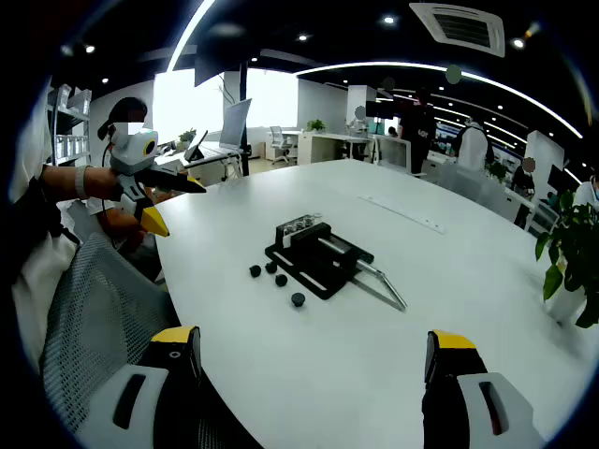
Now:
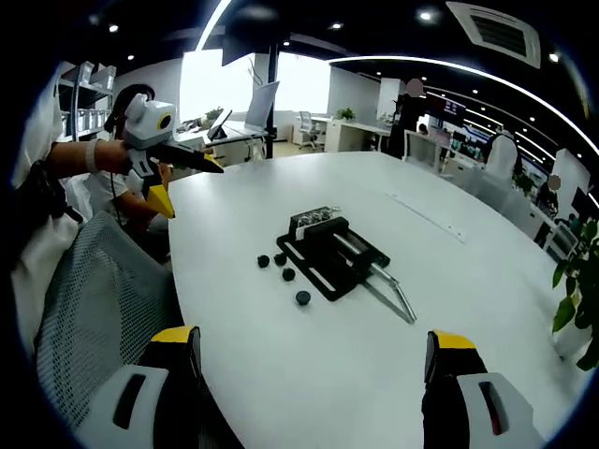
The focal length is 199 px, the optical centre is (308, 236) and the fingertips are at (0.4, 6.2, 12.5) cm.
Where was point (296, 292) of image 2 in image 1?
[291, 295]
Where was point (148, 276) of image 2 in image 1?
[145, 295]
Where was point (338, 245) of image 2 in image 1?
[324, 248]
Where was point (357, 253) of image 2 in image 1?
[343, 252]
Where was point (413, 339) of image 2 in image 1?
[406, 324]
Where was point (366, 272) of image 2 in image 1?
[353, 269]
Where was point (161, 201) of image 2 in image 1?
[155, 221]
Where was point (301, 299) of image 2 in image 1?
[296, 301]
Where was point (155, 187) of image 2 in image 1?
[148, 209]
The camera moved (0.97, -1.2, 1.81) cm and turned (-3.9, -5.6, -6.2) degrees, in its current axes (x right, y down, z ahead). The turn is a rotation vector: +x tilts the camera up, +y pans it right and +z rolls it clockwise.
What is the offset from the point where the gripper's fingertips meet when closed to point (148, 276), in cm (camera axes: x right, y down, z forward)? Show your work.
In image 1: (145, 295)
Lens distortion: too large to triangulate
Depth ≈ 22.2 cm
Right of the camera ≈ -23.9 cm
Down from the camera ≈ 5.9 cm
Offset = (right, down, depth) − fingertips = (-23.9, 5.9, 22.2) − (0.4, 6.2, 12.5) = (-24.3, -0.3, 9.7) cm
Between the fingers? no
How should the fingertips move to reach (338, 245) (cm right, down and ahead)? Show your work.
In image 1: (324, 248)
Lens distortion: small
With the camera's turn undone = (324, 248) rotated by (3.9, 5.6, 6.2) degrees = (343, 237)
Disparity in y = 237 − 245 = -8 px, too small to triangulate
Depth ≈ 29.9 cm
Right of the camera = (x − centre x) × depth / focal length = (338 − 308) × 29.9 / 199 = 4.5 cm
Down from the camera = (y − centre y) × depth / focal length = (245 − 236) × 29.9 / 199 = 1.4 cm
Offset = (right, down, depth) − fingertips = (4.5, 1.4, 29.9) − (0.4, 6.2, 12.5) = (4.1, -4.8, 17.4) cm
Between the fingers? no
